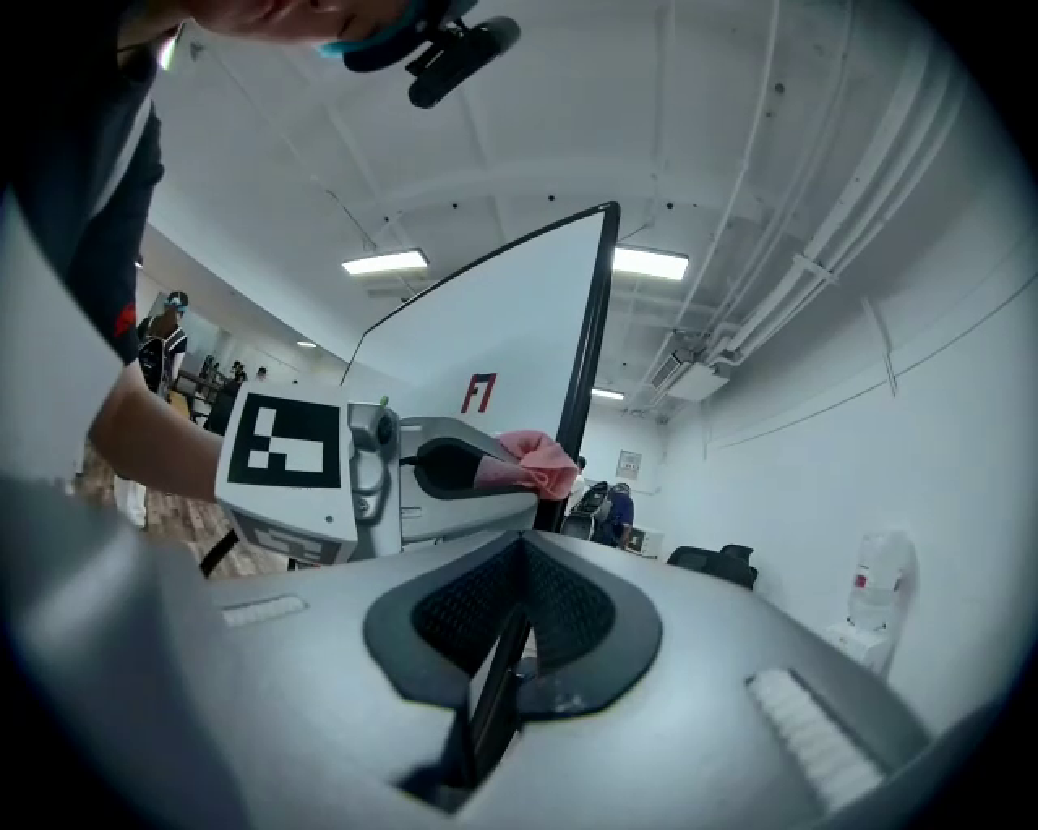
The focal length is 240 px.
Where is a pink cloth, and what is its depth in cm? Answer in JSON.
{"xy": [545, 467], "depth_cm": 18.1}
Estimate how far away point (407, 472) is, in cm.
15.2
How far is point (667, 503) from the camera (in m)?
4.52
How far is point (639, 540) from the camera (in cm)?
259.5
